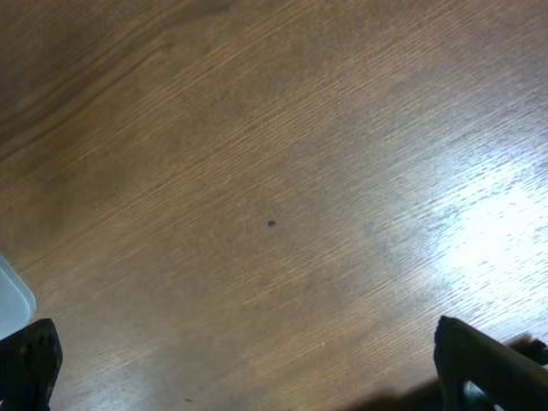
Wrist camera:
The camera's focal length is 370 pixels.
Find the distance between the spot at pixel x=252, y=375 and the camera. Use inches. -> 11.5 inches
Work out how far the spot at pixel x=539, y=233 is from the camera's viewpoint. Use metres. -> 0.277 metres
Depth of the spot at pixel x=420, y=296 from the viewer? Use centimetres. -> 28.3 centimetres
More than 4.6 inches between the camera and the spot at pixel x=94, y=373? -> yes
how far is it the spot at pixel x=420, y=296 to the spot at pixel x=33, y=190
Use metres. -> 0.294 metres
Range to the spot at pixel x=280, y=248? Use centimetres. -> 27.0 centimetres
